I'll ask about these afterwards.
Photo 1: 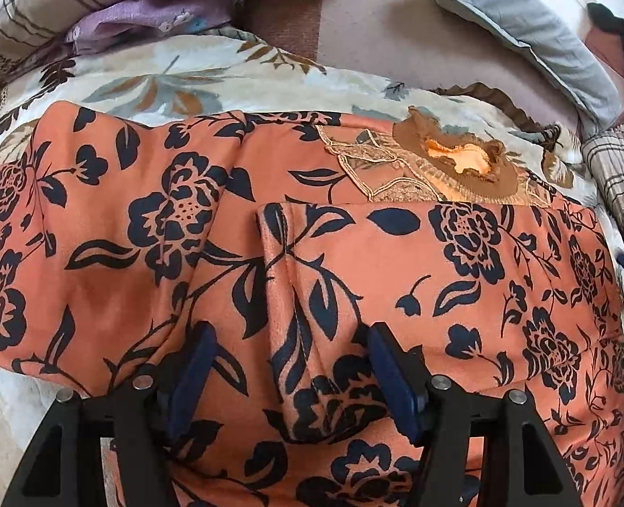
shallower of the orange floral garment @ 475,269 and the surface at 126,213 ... The surface at 126,213.
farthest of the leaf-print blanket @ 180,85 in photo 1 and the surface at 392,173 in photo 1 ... The leaf-print blanket @ 180,85 in photo 1.
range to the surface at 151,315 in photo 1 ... 4.1 inches.
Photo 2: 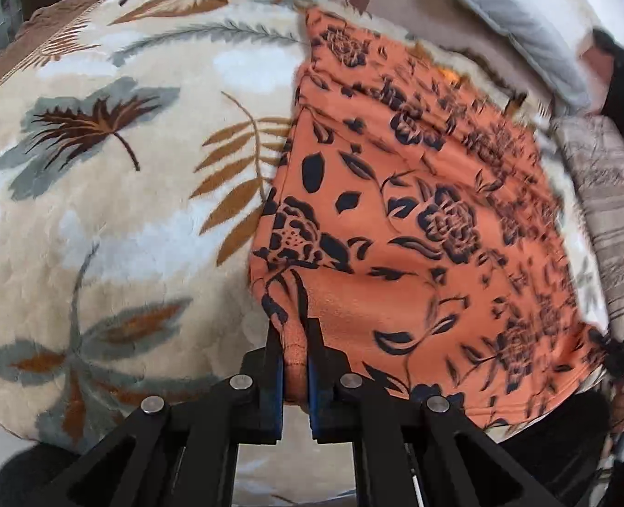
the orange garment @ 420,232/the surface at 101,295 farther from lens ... The orange garment @ 420,232.
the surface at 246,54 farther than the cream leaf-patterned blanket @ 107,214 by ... 4.1 inches.
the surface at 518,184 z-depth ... 13.1 inches.
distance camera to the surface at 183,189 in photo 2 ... 6.2 inches.
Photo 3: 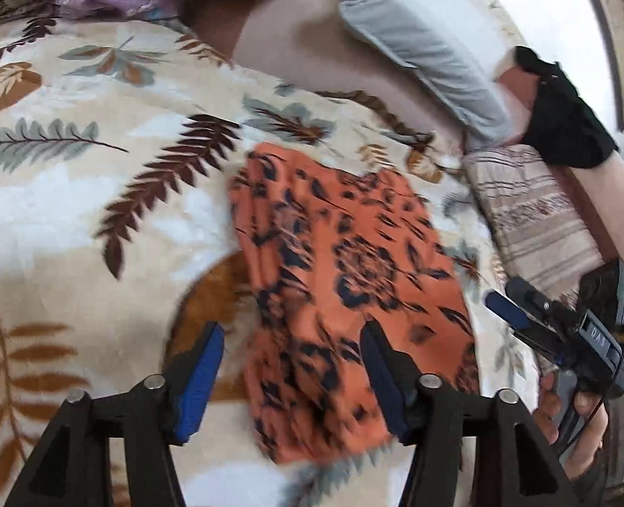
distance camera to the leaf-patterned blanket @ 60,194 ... 5.8 inches.
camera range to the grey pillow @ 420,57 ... 16.4 inches.
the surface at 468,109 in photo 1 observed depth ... 13.0 inches.
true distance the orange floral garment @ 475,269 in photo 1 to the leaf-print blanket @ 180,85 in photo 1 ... 11.5 inches.
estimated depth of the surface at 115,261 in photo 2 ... 5.0 inches.
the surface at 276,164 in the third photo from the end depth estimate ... 6.7 inches.
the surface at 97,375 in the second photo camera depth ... 4.1 inches.
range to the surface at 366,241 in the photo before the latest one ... 7.3 inches.
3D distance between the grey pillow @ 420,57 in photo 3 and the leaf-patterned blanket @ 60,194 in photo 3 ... 23.0 inches.
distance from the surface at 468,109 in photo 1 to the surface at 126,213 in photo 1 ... 17.0 inches.
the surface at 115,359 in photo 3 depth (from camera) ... 5.0 inches.
